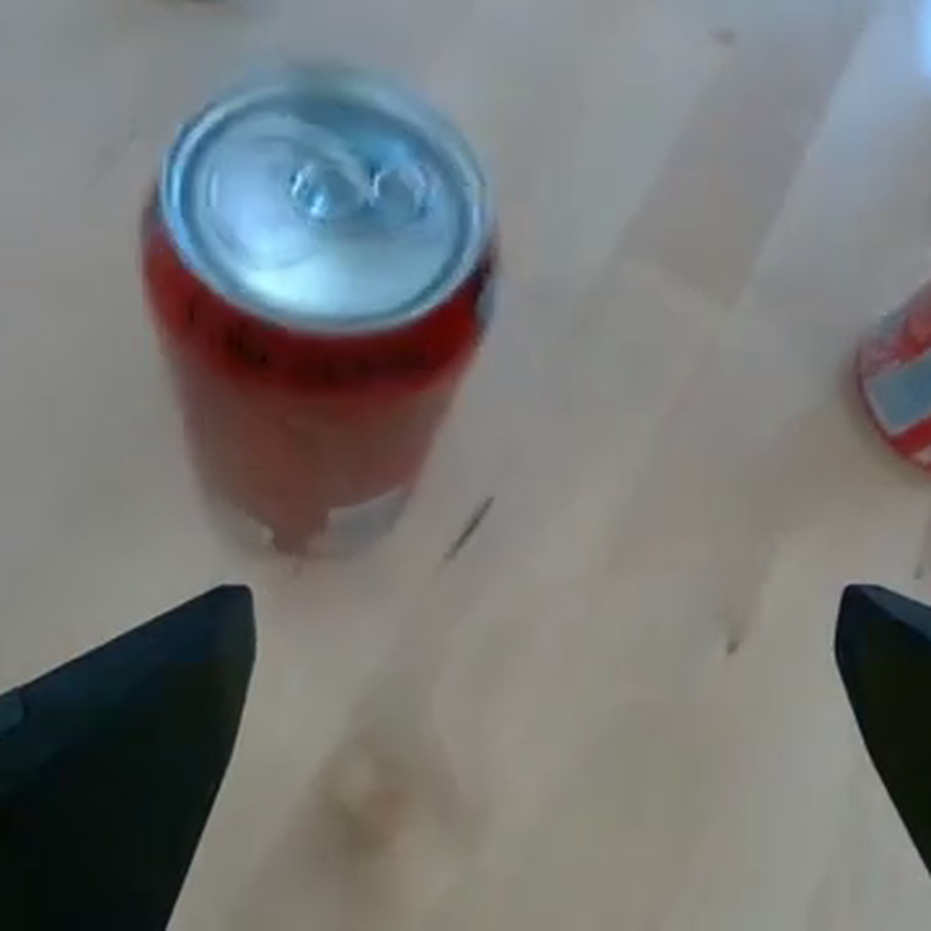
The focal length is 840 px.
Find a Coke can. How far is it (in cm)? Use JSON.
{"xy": [316, 223], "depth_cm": 13.5}
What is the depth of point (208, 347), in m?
0.134
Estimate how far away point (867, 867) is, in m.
0.242
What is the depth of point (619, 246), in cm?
29.8
